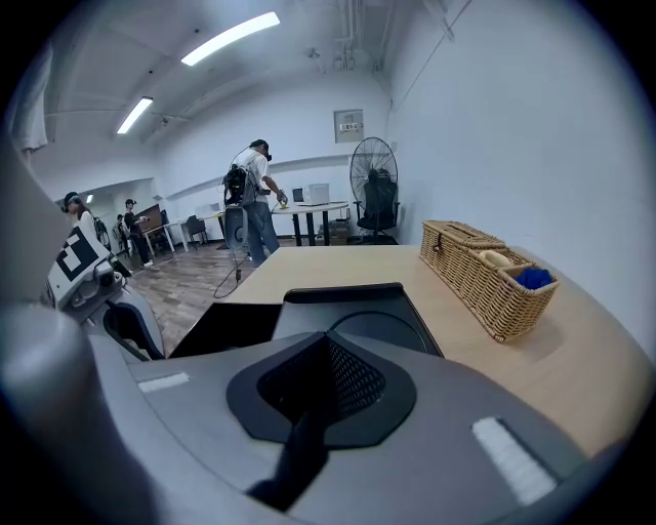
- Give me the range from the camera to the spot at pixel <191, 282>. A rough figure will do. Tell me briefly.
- The z-distance from the camera to the spot at pixel <191, 282> is 6 ft.
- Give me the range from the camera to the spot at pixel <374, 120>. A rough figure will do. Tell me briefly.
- The z-distance from the camera to the spot at pixel <374, 120> is 6 ft.
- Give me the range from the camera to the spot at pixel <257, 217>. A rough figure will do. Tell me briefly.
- The z-distance from the camera to the spot at pixel <257, 217> is 5 ft.
